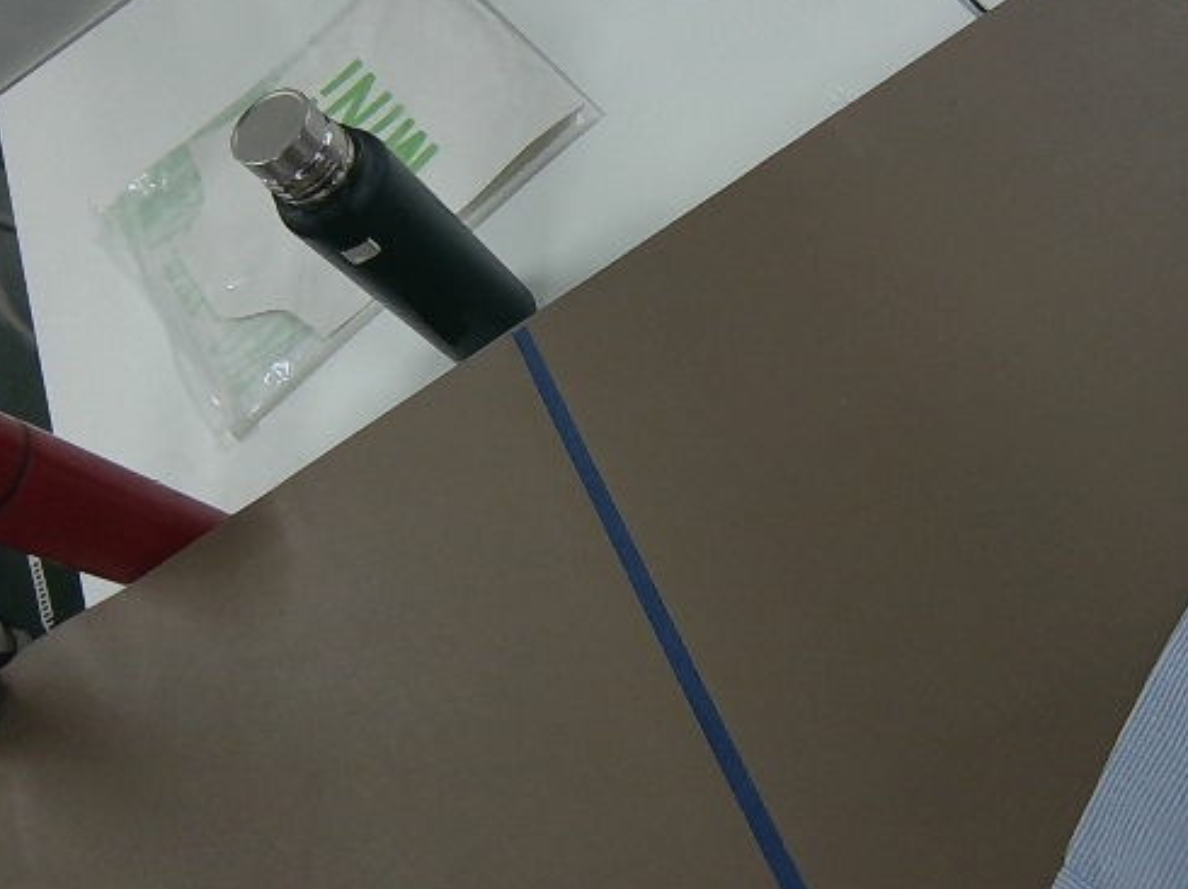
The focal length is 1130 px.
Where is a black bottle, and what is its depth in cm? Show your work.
Location: (347, 197)
Edges: (336, 264), (418, 182)
Size in pixels = √((418 − 336)² + (264 − 182)²) = 116 px
Physical size ≈ 6.5 cm
Distance = focal length × physical size ÷ size in pixels = 1130 × 6.5 ÷ 116 = 63.3 cm
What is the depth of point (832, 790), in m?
0.48
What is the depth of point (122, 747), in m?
0.61
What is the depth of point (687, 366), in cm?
58.8
